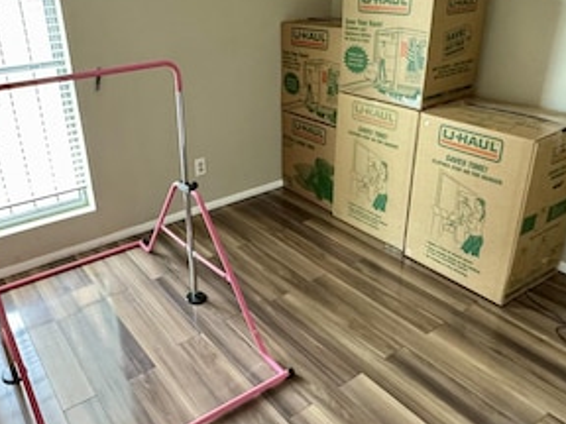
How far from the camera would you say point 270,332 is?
230 centimetres

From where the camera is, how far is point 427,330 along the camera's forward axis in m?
2.36

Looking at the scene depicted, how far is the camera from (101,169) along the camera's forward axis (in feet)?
9.17

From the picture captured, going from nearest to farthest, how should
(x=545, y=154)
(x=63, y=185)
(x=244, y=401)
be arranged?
1. (x=244, y=401)
2. (x=545, y=154)
3. (x=63, y=185)

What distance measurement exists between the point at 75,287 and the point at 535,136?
90.1 inches

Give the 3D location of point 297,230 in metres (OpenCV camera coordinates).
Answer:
(0.07, 0.11, 3.18)

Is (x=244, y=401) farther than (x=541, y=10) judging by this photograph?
No

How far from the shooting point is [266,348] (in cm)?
218

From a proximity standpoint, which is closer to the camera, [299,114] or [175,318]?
[175,318]

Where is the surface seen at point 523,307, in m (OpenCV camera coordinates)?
(1.10, 0.44, 2.53)

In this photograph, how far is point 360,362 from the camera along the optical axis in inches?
85.1

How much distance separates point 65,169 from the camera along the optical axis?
274 centimetres

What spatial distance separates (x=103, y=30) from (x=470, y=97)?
201cm

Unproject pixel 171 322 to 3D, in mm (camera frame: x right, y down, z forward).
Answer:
(-536, 515, 2333)

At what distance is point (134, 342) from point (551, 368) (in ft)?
5.66

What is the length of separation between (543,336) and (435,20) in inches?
59.4

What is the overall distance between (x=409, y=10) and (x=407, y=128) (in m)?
0.58

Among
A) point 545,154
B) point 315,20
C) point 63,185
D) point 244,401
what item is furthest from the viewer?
point 315,20

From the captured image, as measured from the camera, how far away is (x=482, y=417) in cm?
194

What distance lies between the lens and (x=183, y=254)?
9.47 ft

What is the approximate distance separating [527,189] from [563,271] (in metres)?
0.75

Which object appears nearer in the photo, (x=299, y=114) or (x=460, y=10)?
(x=460, y=10)

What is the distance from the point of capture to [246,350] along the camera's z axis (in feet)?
7.18
